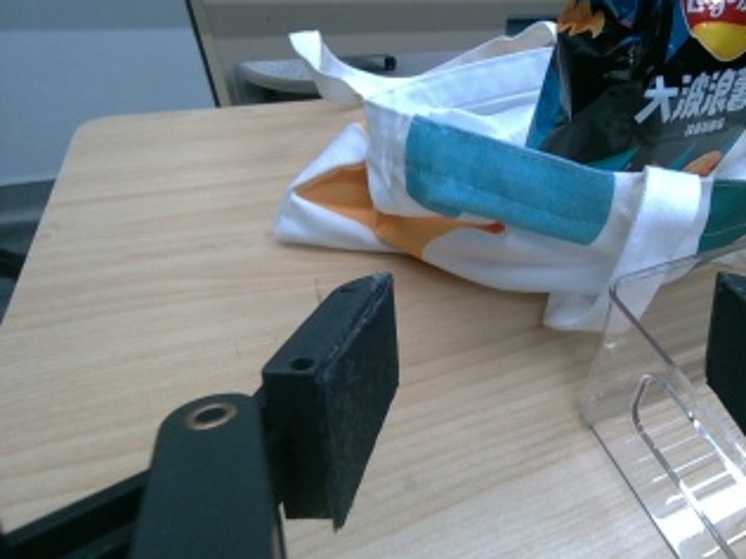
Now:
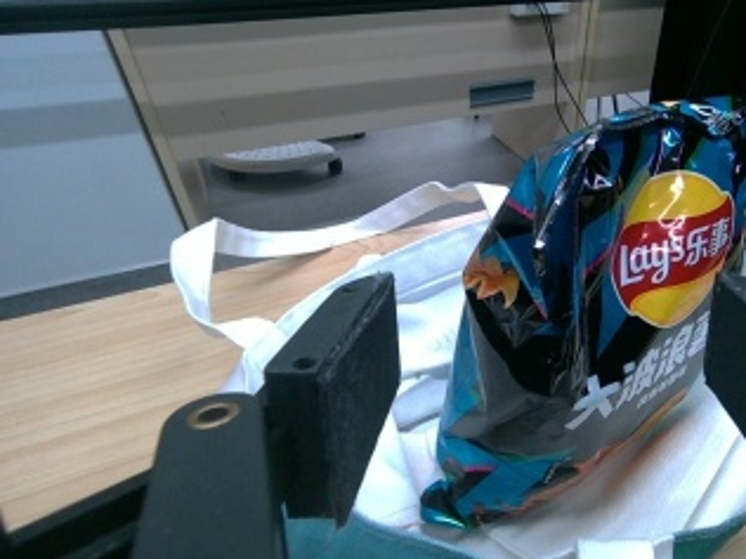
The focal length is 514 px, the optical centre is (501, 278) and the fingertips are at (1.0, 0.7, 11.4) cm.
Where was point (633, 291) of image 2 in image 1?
[696, 19]
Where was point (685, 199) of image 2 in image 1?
out of view
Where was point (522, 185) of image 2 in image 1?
out of view
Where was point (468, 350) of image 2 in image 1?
[554, 83]
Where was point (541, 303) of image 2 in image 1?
[629, 17]
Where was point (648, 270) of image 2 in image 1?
[708, 4]
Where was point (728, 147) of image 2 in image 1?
out of view
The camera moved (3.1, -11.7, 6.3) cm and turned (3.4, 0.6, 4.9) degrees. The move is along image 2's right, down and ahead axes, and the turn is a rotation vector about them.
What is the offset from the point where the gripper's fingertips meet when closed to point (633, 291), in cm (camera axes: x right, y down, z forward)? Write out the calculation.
Same point in image 1: (696, 19)
Lens distortion: small
Corrected for the turn = (696, 19) rotated by (-3.4, -0.6, -4.9) degrees = (664, 42)
Disparity in y = 42 - 291 = -249 px
Pixels from centre = 42 - 278 = -236 px
Depth = (focal length · move down - pixels from centre · move ahead) / disparity = (514 · (-11.7) - (-236) · 6.3) / (-249) = (-6013.8 - (-1486.8)) / (-249) = -4527 / (-249) = 18.2 cm
Right of the camera = (x - centre x) · depth / focal length = (633 - 501) · 18.2 / 514 = 4.7 cm
Down from the camera = (y - centre y) · depth / focal length = (291 - 278) · 18.2 / 514 = 0.5 cm
From the fingertips = (right, down, depth) - fingertips = (4.7, 0.5, 18.2) - (1.0, 0.7, 11.4) = (3.7, -0.2, 6.8) cm
Between the fingers? no
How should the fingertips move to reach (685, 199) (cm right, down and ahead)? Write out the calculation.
Same point in image 1: out of view, so can't triangulate
Depth ≈ 18.3 cm
Right of the camera = (x - centre x) · depth / focal length = (685 - 501) · 18.3 / 514 = 6.6 cm
Down from the camera = (y - centre y) · depth / focal length = (199 - 278) · 18.3 / 514 = -2.8 cm
From the fingertips = (right, down, depth) - fingertips = (6.6, -2.8, 18.3) - (1.0, 0.7, 11.4) = (5.6, -3.5, 6.9) cm
Between the fingers? no
